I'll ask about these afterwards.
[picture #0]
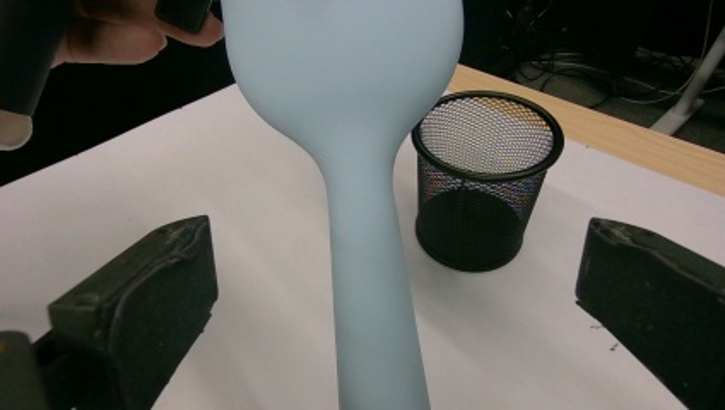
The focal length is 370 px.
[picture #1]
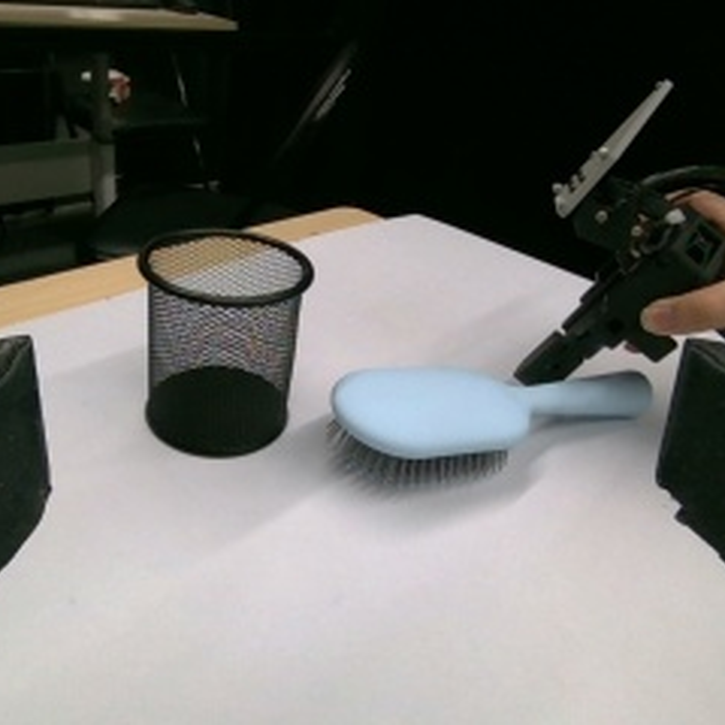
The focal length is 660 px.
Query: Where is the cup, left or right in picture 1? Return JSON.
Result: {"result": "left"}
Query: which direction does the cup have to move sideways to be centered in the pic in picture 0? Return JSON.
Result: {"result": "left"}
